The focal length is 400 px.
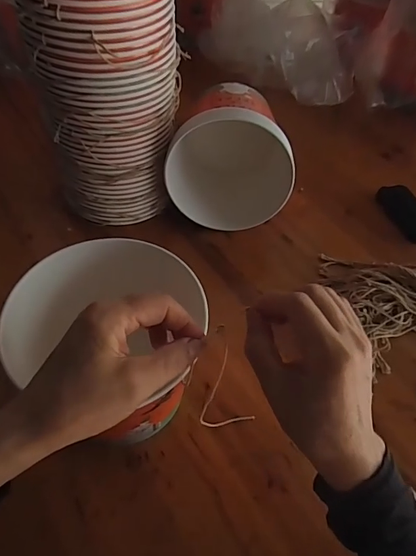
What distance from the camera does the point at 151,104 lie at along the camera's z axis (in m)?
0.465

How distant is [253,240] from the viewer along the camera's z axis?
56.7 cm

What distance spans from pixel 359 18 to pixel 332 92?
0.214m

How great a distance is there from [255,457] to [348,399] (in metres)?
0.191

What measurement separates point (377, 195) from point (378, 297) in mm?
223

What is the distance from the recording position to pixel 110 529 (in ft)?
1.154

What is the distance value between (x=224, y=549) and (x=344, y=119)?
2.515 ft

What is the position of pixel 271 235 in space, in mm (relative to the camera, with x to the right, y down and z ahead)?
(91, -60, 571)

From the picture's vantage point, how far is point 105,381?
22.3 centimetres

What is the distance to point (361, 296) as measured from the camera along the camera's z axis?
1.585 ft

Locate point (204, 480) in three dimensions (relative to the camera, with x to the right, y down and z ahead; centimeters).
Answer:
(-0.3, 18.8, 37.2)

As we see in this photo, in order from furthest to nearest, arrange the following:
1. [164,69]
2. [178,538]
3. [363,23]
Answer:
1. [363,23]
2. [164,69]
3. [178,538]

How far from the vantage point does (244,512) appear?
0.358 meters

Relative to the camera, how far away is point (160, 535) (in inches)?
13.66

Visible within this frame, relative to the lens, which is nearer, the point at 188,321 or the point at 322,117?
the point at 188,321

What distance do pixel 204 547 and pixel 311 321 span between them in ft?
0.776

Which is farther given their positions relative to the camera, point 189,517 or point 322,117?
point 322,117

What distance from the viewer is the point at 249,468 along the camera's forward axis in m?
0.386

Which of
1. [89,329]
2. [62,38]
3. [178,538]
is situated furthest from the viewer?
[62,38]

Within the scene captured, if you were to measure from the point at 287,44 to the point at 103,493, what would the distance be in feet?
2.501

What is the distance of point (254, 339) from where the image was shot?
269 millimetres

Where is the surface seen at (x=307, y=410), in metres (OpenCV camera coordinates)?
(0.060, 0.080, 0.244)

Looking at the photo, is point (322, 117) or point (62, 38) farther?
point (322, 117)
